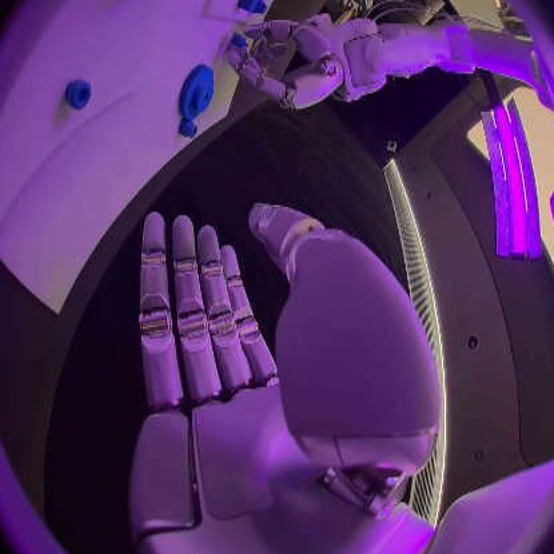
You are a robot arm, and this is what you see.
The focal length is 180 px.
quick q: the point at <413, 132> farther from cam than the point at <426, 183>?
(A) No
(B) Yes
B
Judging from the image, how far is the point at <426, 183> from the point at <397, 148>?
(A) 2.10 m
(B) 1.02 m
B
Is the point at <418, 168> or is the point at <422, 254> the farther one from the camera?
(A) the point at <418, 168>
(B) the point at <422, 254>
A
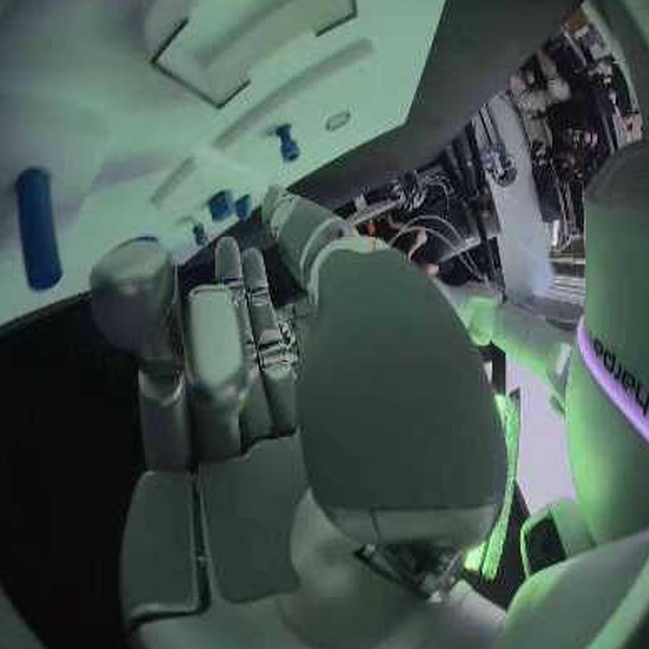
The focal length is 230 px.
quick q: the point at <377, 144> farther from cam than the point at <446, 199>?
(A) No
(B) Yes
A
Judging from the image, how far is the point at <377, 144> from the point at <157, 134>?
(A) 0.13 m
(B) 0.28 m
B
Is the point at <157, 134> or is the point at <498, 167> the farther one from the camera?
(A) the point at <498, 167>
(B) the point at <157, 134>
A
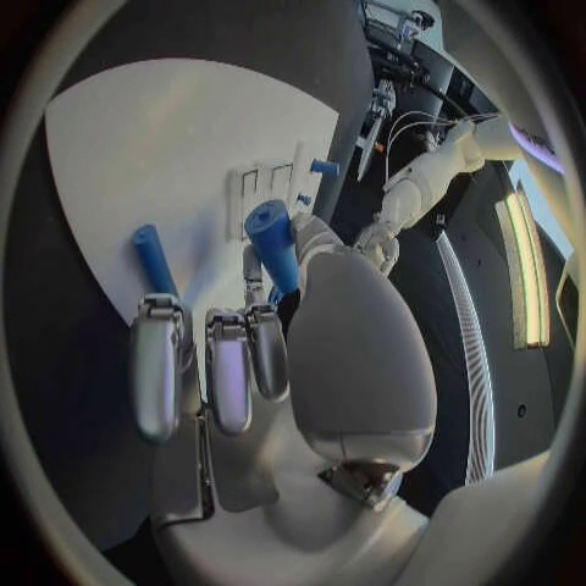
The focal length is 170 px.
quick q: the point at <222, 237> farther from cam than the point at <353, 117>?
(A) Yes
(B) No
B
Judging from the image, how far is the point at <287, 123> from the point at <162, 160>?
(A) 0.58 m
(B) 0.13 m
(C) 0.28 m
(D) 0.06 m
B
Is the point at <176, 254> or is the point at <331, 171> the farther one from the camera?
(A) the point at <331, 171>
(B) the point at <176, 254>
A
